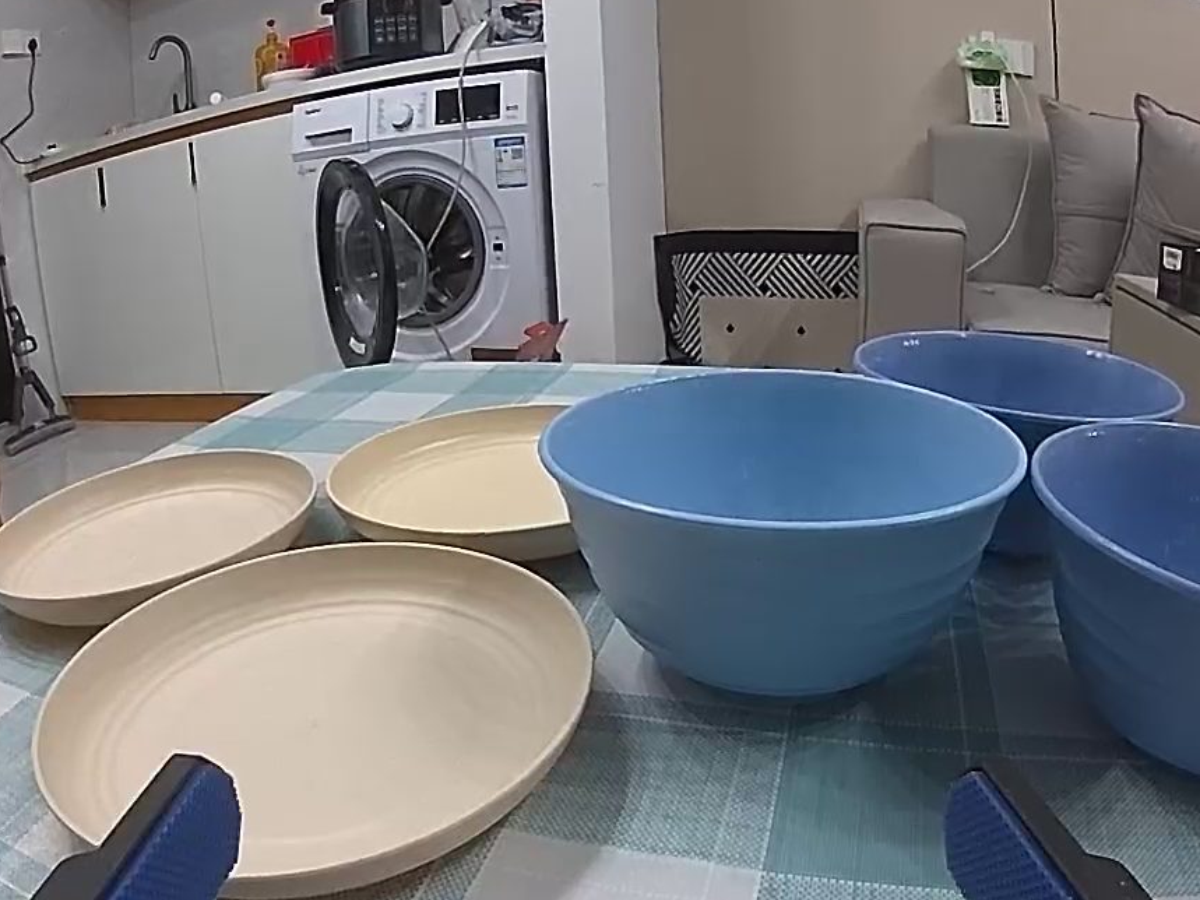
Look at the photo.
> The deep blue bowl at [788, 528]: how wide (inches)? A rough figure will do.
About 5 in, judging by the image.
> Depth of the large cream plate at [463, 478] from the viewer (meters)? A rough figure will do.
The camera is 0.51 m from the large cream plate at [463, 478].
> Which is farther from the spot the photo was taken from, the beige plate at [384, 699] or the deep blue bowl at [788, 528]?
The beige plate.
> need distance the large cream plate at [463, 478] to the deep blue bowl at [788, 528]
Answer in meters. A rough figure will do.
Roughly 0.32 m.
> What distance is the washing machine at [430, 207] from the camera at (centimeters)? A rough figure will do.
Somewhere near 178 cm.
